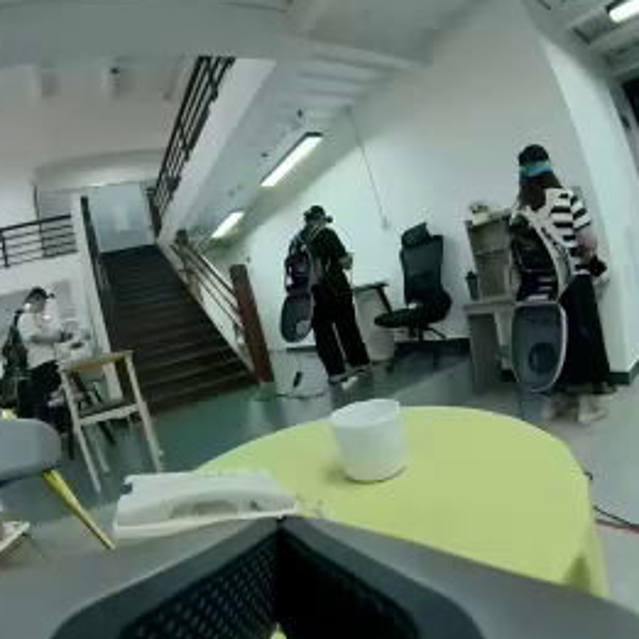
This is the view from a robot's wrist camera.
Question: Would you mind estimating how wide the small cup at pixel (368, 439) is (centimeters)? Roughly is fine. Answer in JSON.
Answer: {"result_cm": 10}

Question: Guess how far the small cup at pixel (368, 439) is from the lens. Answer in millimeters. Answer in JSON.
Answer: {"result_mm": 491}

